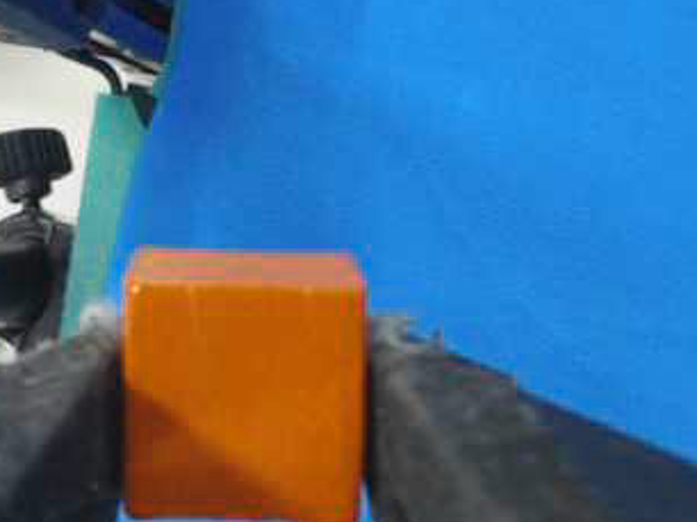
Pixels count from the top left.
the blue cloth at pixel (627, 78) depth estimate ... 37.0 centimetres
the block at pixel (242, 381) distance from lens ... 14.2 centimetres
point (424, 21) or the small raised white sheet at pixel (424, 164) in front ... not in frame
